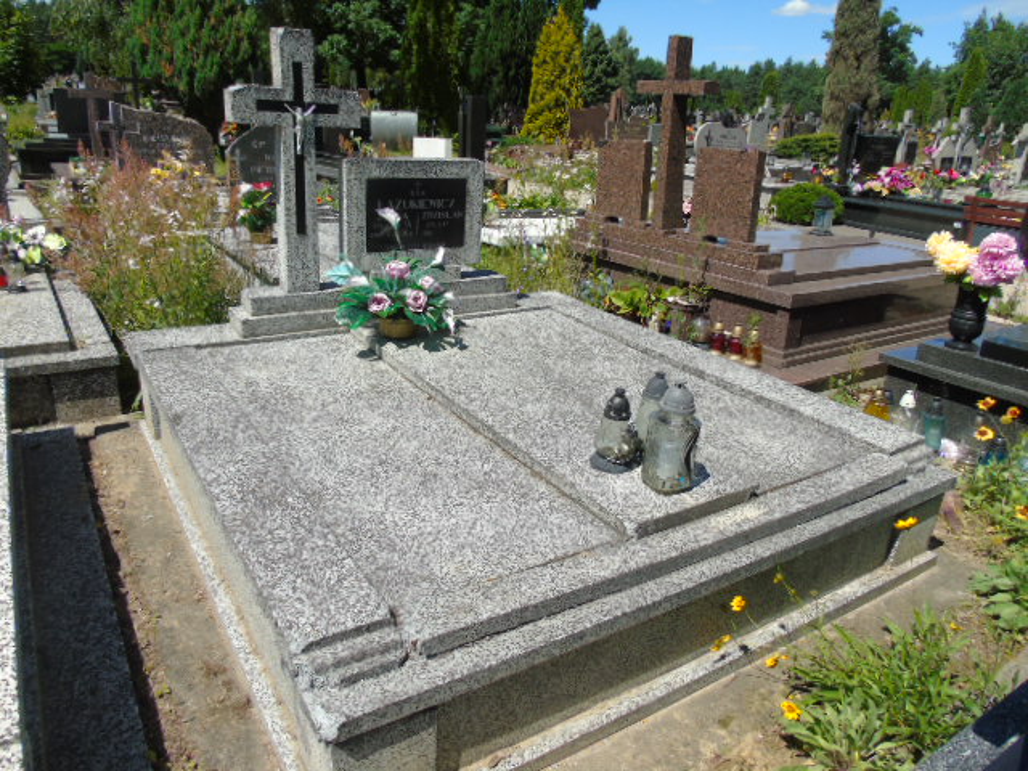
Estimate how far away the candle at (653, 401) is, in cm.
225.0
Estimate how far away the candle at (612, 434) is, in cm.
218.5
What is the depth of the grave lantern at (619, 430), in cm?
218.5
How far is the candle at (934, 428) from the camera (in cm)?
331.3
